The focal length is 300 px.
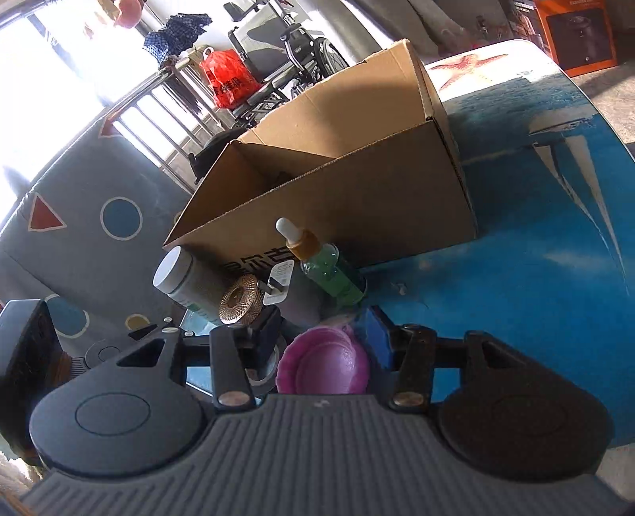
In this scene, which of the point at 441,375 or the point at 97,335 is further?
the point at 97,335

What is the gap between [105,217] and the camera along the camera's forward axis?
117.5cm

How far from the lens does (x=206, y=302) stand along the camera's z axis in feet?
0.99

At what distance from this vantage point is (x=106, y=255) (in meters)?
1.15

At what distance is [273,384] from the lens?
9.40 inches

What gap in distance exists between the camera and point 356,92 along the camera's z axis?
1.177ft

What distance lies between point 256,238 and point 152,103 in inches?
73.20

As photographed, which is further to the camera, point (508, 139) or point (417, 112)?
point (417, 112)

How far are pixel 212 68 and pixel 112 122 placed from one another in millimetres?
642

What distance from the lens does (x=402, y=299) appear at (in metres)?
0.23

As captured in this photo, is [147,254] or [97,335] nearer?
[97,335]

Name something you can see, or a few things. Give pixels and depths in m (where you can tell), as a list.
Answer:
- wheelchair [278, 52]
- red bag [228, 79]: 1.337 m
- patterned mat [99, 222]: 1.146 m
- white jar [187, 278]: 0.287 m
- pink lid [324, 369]: 0.219 m
- white charger [278, 286]: 0.255 m

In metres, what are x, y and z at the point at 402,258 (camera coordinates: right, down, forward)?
(0.071, 0.013, 0.258)

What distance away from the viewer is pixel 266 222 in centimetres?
25.1

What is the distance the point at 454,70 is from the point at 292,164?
1.098 feet

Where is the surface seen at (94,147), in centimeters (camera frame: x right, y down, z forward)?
(-119.2, -50.5, 115.8)

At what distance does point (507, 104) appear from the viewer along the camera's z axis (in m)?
0.29

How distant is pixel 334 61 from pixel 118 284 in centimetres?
161.8
